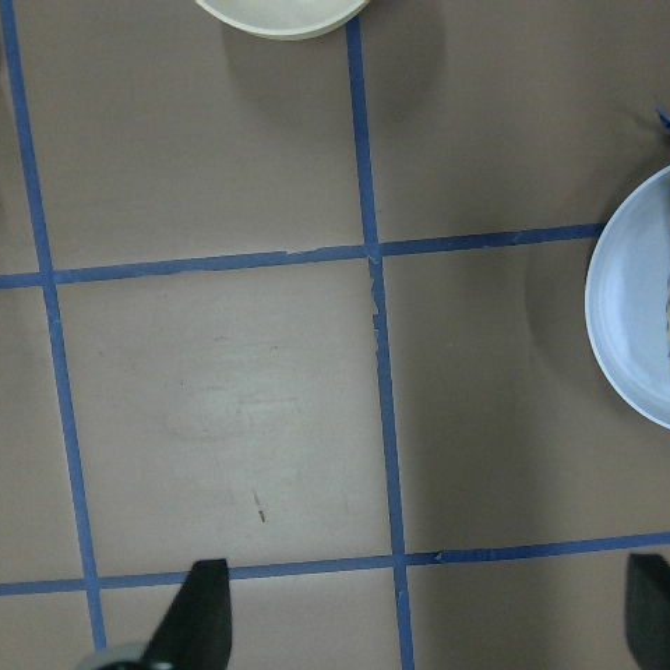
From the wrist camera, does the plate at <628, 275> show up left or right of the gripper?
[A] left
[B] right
B
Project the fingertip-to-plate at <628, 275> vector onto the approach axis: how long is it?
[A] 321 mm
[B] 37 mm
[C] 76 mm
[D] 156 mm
A
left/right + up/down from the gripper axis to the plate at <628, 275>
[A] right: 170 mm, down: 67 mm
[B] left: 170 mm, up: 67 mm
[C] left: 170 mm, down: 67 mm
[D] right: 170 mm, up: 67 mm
D
